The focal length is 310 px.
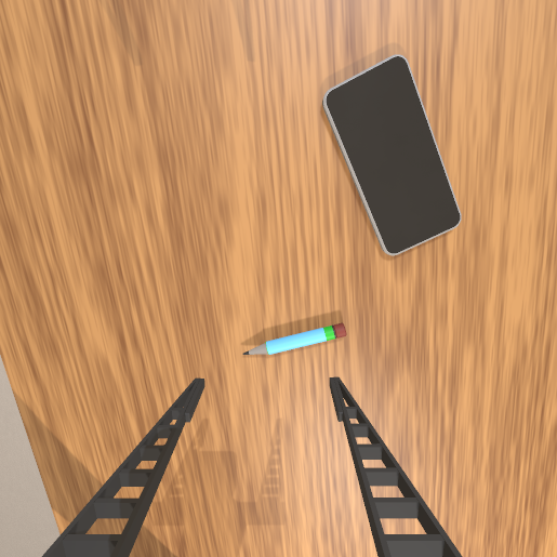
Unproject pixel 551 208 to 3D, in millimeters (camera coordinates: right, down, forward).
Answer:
(236, -61, 269)

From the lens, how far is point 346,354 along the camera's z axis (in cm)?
30.5

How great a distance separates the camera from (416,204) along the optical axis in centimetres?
26.1

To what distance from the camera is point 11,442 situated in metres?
1.308

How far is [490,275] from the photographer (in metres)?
0.284

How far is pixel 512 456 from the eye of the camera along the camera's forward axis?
33.3 centimetres

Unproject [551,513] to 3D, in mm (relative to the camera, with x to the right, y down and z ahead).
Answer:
(303, 262, 351)

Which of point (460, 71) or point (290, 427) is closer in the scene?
point (460, 71)

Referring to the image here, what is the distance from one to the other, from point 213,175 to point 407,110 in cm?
16.4

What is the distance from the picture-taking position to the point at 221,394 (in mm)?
317

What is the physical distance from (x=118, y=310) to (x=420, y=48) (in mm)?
340

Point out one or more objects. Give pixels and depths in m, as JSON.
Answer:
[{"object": "phone", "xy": [393, 155], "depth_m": 0.252}, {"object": "marker", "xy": [300, 340], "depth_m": 0.288}]

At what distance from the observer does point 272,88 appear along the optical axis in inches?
9.75

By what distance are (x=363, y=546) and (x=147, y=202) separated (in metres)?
0.442

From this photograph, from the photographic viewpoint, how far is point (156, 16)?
0.236 metres

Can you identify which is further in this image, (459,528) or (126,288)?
(459,528)

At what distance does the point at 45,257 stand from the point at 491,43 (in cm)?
41.2
